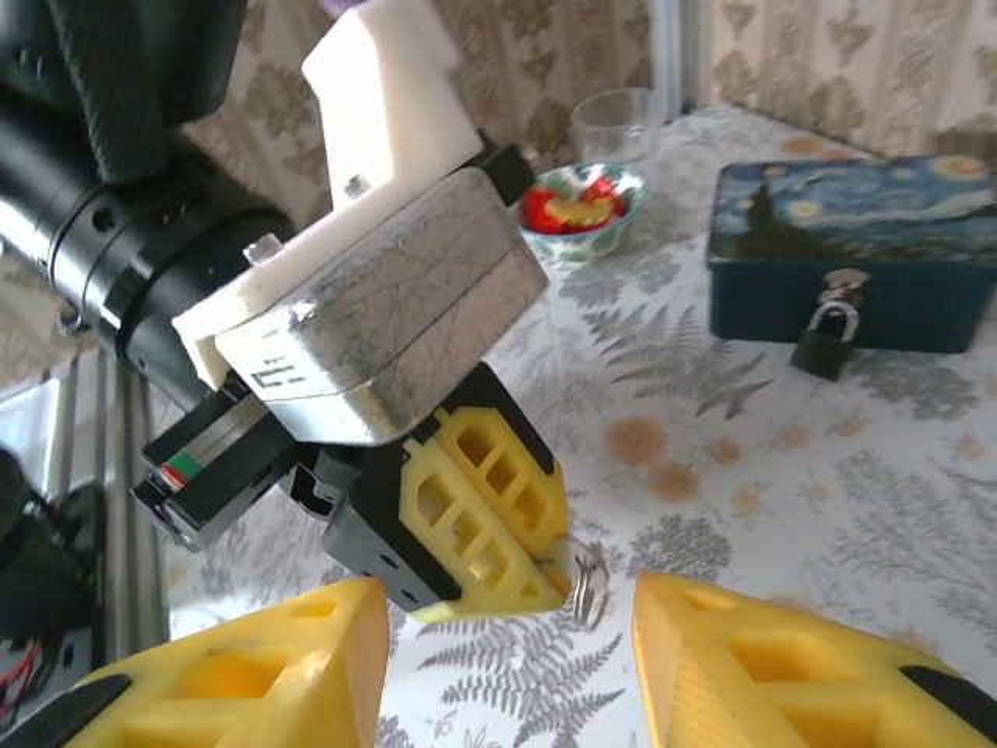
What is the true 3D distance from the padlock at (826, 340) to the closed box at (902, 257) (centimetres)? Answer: 6.5 centimetres
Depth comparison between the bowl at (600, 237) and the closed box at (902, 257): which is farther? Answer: the bowl
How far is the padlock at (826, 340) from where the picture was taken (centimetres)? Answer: 39.8 centimetres
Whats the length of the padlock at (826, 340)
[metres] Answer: 0.050 metres
